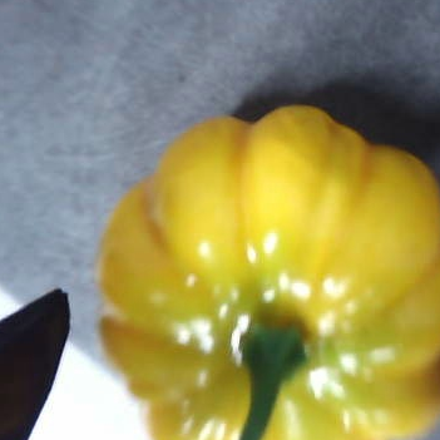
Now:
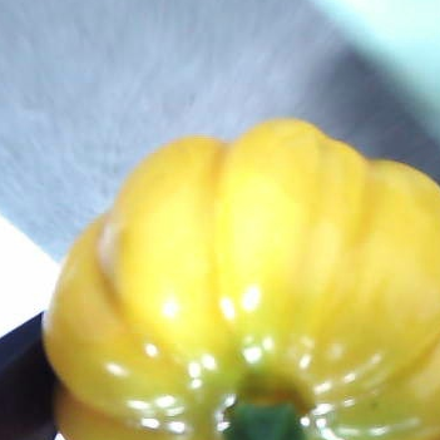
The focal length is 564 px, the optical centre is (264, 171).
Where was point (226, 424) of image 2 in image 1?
moved
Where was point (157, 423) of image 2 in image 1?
moved
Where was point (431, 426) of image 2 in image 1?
moved
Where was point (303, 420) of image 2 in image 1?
moved
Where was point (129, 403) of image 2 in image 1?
moved
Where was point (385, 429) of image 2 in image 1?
moved
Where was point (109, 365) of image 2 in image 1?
moved
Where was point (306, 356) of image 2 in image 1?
moved
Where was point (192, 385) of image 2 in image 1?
moved
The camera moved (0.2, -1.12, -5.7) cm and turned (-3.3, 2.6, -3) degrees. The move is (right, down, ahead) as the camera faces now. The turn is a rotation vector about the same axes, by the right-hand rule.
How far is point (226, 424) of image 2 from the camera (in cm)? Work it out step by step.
Match in image 1: it moved, so can't triangulate
Depth by eye ≈ 8.5 cm
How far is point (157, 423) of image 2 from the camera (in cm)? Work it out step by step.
Match in image 1: it moved, so can't triangulate
Depth by eye ≈ 8.6 cm
